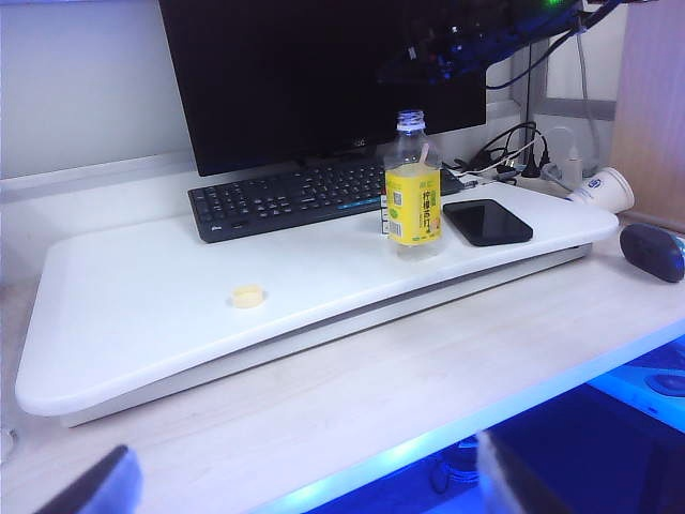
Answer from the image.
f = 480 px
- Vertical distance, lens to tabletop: 10 inches
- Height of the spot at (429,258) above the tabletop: 0 inches
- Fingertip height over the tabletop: 7 inches
